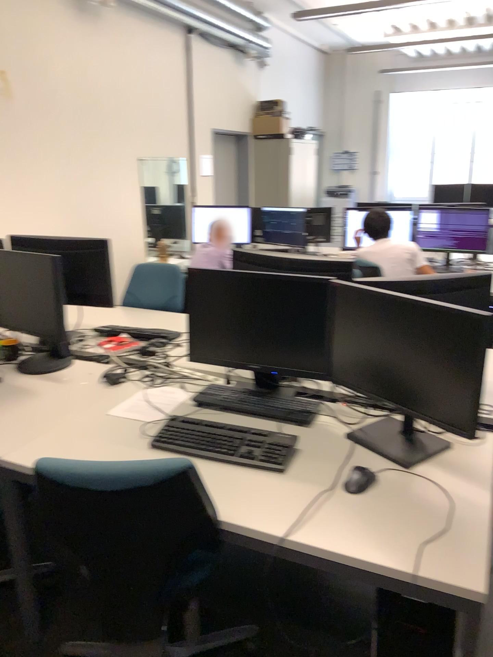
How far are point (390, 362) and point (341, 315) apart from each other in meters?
0.24

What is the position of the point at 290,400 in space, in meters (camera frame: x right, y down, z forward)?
(0.17, 0.30, 2.07)

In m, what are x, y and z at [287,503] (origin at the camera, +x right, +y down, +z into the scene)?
(0.11, 0.48, 1.45)

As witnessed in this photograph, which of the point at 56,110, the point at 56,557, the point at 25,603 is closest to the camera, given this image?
the point at 25,603

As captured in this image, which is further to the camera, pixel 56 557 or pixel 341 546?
pixel 56 557

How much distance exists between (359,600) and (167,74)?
453 cm

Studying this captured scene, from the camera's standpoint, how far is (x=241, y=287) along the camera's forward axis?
6.57 feet

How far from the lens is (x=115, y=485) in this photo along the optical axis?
1.16 m

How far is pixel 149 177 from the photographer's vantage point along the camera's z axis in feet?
16.0

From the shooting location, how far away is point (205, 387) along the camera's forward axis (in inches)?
86.1

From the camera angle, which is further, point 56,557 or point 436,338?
point 56,557

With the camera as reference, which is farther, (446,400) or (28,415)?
(28,415)

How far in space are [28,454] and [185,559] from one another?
0.61 metres

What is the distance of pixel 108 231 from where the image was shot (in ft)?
14.7

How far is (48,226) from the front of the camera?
152 inches

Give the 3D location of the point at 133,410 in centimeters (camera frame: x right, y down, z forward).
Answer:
(-41, 33, 201)

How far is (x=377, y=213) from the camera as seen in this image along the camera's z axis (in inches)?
182

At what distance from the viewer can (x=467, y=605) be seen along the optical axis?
1.20 m

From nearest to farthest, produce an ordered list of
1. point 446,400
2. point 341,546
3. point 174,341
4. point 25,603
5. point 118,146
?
point 341,546 → point 446,400 → point 25,603 → point 174,341 → point 118,146

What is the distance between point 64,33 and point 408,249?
2888 mm

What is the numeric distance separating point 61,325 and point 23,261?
0.33m

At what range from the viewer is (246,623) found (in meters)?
1.86

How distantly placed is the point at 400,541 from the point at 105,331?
6.76 ft
